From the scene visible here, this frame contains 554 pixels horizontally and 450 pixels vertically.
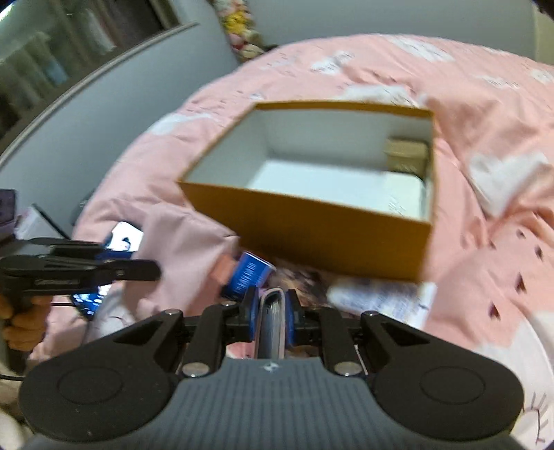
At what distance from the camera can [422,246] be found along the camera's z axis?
0.20m

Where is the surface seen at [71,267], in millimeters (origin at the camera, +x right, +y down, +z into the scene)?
(-151, 25, 149)

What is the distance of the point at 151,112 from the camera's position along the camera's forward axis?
1.44 m

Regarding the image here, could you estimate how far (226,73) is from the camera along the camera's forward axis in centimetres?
192.1

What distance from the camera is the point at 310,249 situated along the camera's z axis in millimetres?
287

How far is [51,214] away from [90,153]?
16.17 inches

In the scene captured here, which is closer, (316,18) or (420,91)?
(420,91)

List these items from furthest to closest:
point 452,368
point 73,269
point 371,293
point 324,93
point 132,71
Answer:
point 132,71, point 324,93, point 371,293, point 73,269, point 452,368

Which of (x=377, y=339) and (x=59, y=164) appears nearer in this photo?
(x=377, y=339)

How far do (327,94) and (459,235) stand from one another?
0.43 metres

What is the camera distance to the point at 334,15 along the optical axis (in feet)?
4.72

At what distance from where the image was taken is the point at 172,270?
0.21m

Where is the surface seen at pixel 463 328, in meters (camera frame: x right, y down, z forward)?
(0.140, 0.071, 0.144)

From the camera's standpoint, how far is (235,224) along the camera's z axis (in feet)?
1.06

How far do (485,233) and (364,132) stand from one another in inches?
9.22

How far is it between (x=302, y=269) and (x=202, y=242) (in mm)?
144

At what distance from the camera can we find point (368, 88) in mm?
473

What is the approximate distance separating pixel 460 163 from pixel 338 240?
295 mm

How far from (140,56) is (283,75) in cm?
119.1

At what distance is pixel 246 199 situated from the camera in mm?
271

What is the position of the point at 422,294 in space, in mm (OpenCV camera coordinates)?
(148, 61, 223)

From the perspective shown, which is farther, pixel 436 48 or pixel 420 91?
pixel 436 48

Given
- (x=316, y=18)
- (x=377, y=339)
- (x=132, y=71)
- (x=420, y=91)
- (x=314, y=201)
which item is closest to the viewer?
(x=377, y=339)
